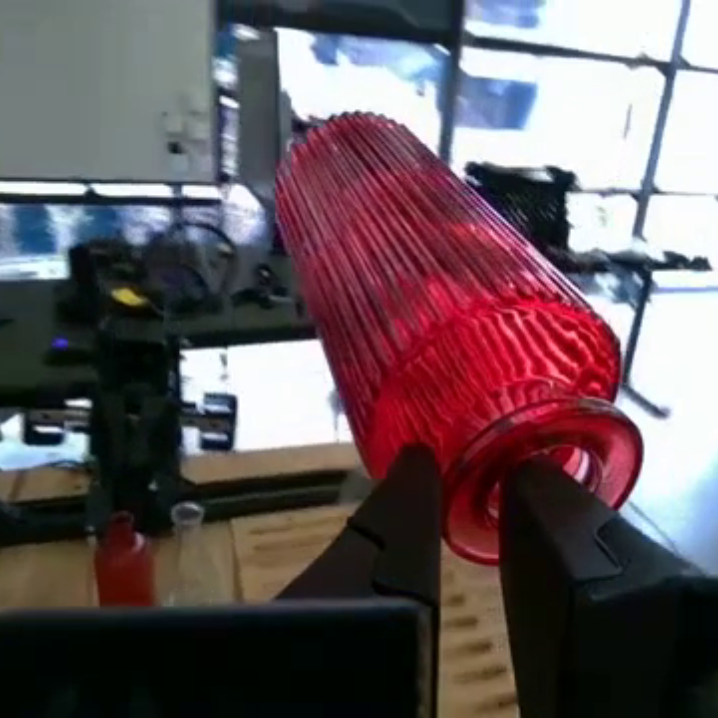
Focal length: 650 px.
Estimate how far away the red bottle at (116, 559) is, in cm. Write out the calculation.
Real span ≈ 6.1 cm
Opposite edges: (94, 559), (152, 559)
Apparent span = 152 - 94 = 58 px
Depth = focal length * real span / apparent span = 650 * 6.1 / 58 = 68.4 cm
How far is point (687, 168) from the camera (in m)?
4.587
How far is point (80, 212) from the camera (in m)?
3.240
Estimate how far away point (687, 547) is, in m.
2.302
